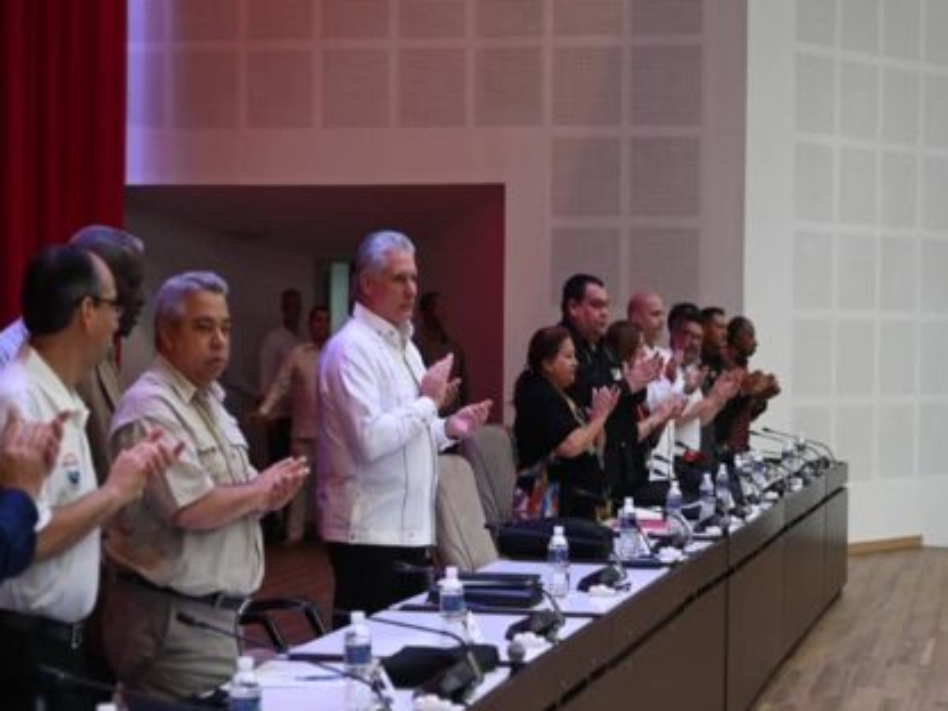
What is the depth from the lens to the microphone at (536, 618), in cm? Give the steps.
Edges: (507, 640), (554, 597)
Actual span parallel to the image plane ≈ 13.1 cm
Apparent span = sqrt((554 - 507)^2 + (640 - 597)^2) = 64 px
Focal length ≈ 2010 px
Depth = focal length * actual span / apparent span = 2010 * 13.1 / 64 = 411.4 cm
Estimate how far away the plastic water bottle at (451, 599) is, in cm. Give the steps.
Edges: (449, 566), (457, 625)
Actual span parallel to the image plane ≈ 12.2 cm
Apparent span = sqrt((457 - 449)^2 + (625 - 566)^2) = 60 px
Depth = focal length * actual span / apparent span = 2010 * 12.2 / 60 = 408.7 cm
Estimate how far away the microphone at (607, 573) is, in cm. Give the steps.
Edges: (577, 586), (630, 584)
Actual span parallel to the image plane ≈ 13.2 cm
Apparent span = sqrt((630 - 577)^2 + (586 - 584)^2) = 53 px
Depth = focal length * actual span / apparent span = 2010 * 13.2 / 53 = 500.6 cm
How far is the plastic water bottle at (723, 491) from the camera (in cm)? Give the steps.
Edges: (722, 463), (726, 527)
Actual span parallel to the image plane ≈ 22.2 cm
Apparent span = sqrt((726 - 722)^2 + (527 - 463)^2) = 64 px
Depth = focal length * actual span / apparent span = 2010 * 22.2 / 64 = 697.2 cm
